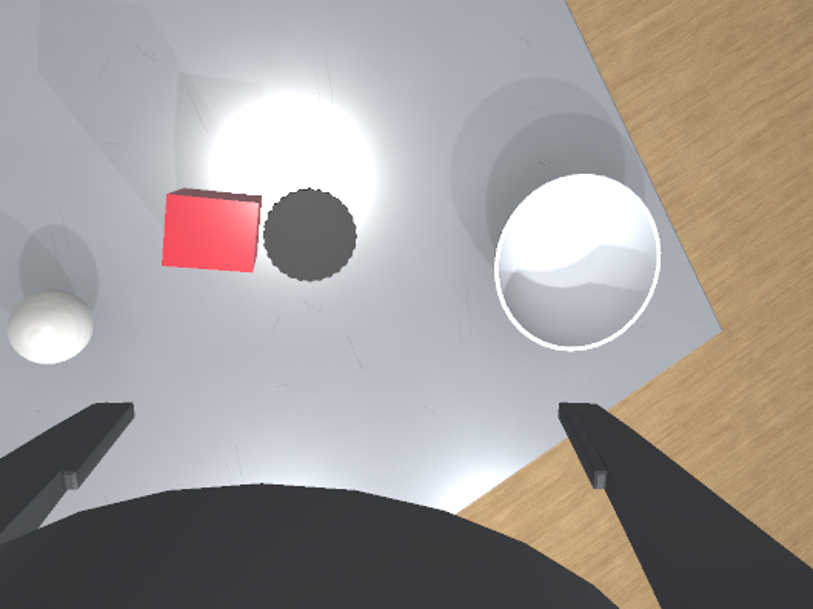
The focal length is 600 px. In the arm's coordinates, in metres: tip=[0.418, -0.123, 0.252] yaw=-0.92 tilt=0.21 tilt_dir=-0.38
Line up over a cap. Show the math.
Cap: at (310, 234)
Going straight down, the gripper lands at: (307, 247)
Error right in the picture ≈ 0.002 m
Error up in the picture ≈ 0.009 m
Picture right, in the arm's axes = (cos(yaw), sin(yaw)) = (cos(-0.92), sin(-0.92)) = (0.606, -0.796)
Picture up, in the arm's axes = (-sin(yaw), cos(yaw)) = (0.796, 0.606)
Move = error right · picture right + error up · picture up = 0.002 · (0.606, -0.796) + 0.009 · (0.796, 0.606) = (0.008, 0.004) m
Target = tip + move = (0.418, -0.123) + (0.008, 0.004) = (0.426, -0.119) m
Distance to move = √(0.008² + 0.004²) = 0.009 m
Lined up to begin with (within 0.02 m)? 0.009 < 0.02, so yes
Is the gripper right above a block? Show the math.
Block: at (211, 229)
Going straight down, the gripper lands at: (307, 247)
Error right in the picture ≈ -0.052 m
Error up in the picture ≈ 0.017 m
Picture right, in the arm's axes = (cos(yaw), sin(yaw)) = (cos(-0.92), sin(-0.92)) = (0.606, -0.796)
Picture up, in the arm's axes = (-sin(yaw), cos(yaw)) = (0.796, 0.606)
Move = error right · picture right + error up · picture up = -0.052 · (0.606, -0.796) + 0.017 · (0.796, 0.606) = (-0.018, 0.052) m
Target = tip + move = (0.418, -0.123) + (-0.018, 0.052) = (0.400, -0.071) m
Distance to move = √((-0.018)² + 0.052²) = 0.055 m
Lined up (within 0.02 m)? 0.055 ≥ 0.02, so no
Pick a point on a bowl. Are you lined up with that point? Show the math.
Bowl: at (578, 262)
Going straight down, the gripper lands at: (307, 247)
Error right in the picture ≈ 0.190 m
Error up in the picture ≈ -0.016 m
Picture right, in the arm's axes = (cos(yaw), sin(yaw)) = (cos(-0.92), sin(-0.92)) = (0.606, -0.796)
Picture up, in the arm's axes = (-sin(yaw), cos(yaw)) = (0.796, 0.606)
Move = error right · picture right + error up · picture up = 0.190 · (0.606, -0.796) + (-0.016) · (0.796, 0.606) = (0.102, -0.161) m
Target = tip + move = (0.418, -0.123) + (0.102, -0.161) = (0.520, -0.284) m
Distance to move = √(0.102² + (-0.161)²) = 0.191 m
Lined up (within 0.02 m)? 0.191 ≥ 0.02, so no
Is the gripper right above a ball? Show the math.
Ball: at (50, 326)
Going straight down, the gripper lands at: (307, 247)
Error right in the picture ≈ -0.139 m
Error up in the picture ≈ -0.037 m
Picture right, in the arm's axes = (cos(yaw), sin(yaw)) = (cos(-0.92), sin(-0.92)) = (0.606, -0.796)
Picture up, in the arm's axes = (-sin(yaw), cos(yaw)) = (0.796, 0.606)
Move = error right · picture right + error up · picture up = -0.139 · (0.606, -0.796) + (-0.037) · (0.796, 0.606) = (-0.114, 0.088) m
Target = tip + move = (0.418, -0.123) + (-0.114, 0.088) = (0.304, -0.035) m
Distance to move = √((-0.114)² + 0.088²) = 0.144 m
Lined up (within 0.02 m)? 0.144 ≥ 0.02, so no
